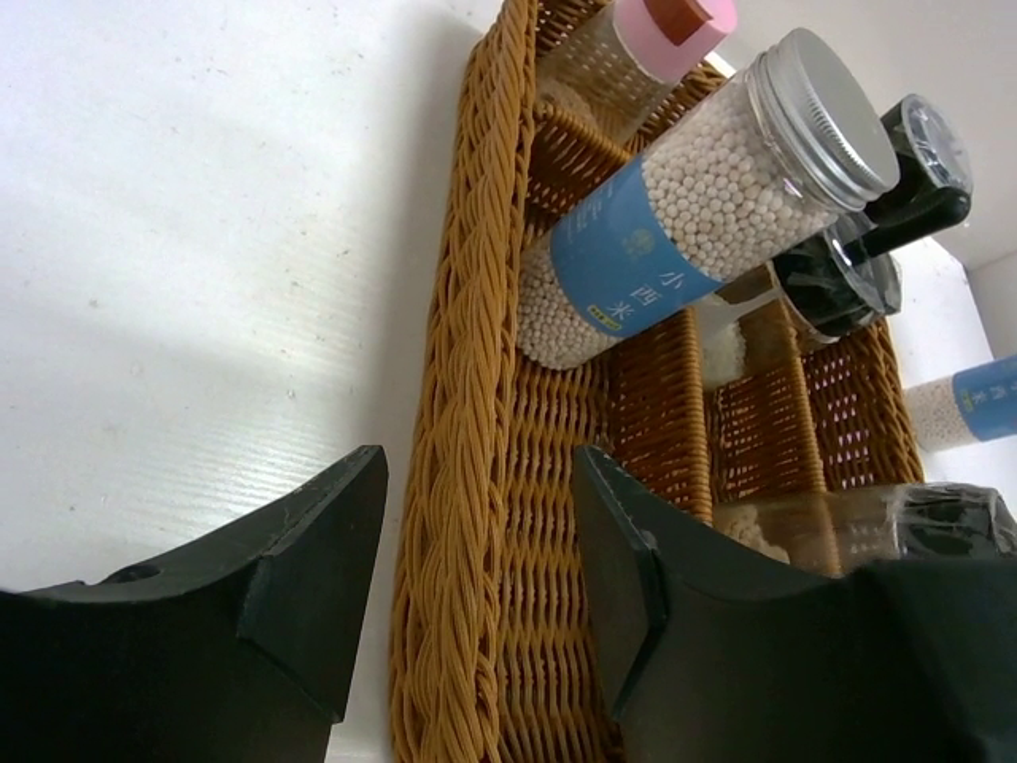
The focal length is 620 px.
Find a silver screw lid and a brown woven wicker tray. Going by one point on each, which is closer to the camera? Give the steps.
Silver screw lid: at (820, 112), depth ~ 17.0 cm
Brown woven wicker tray: at (785, 445), depth ~ 30.9 cm
Compare the depths: 17.0 < 30.9
Closer: silver screw lid
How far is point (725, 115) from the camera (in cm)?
19.1
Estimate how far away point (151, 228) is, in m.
0.21
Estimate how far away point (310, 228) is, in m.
0.25
